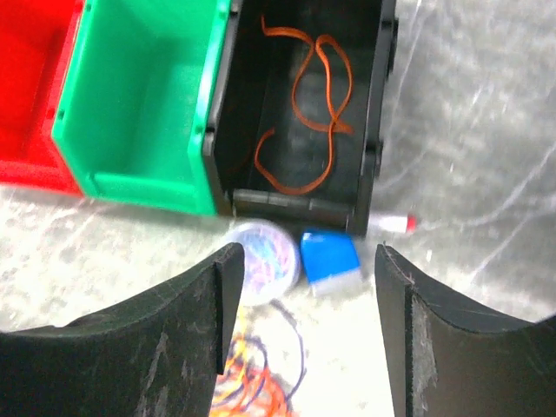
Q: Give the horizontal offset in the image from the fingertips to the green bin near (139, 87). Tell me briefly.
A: Something like 17.1 centimetres to the left.
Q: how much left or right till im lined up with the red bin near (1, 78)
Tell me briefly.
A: For the red bin near (1, 78): 29.3 centimetres to the left.
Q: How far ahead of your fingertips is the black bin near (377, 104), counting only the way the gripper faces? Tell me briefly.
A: About 13.2 centimetres, forward only.
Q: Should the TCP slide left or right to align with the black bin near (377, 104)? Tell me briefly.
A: Right, I think.
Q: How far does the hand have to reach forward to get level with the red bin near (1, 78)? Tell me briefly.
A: 23.0 centimetres ahead.
